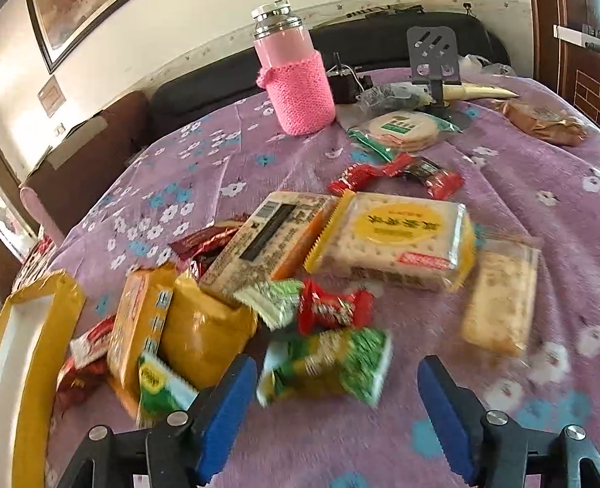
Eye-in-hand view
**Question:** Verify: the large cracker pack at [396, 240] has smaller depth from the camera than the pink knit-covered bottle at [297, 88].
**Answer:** yes

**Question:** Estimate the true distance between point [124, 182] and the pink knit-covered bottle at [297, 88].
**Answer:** 40.3 centimetres

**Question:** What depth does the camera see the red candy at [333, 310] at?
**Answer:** 15.4 centimetres

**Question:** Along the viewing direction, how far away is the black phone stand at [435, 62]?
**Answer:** 27.1 centimetres

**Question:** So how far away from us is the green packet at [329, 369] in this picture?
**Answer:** 12.0 centimetres

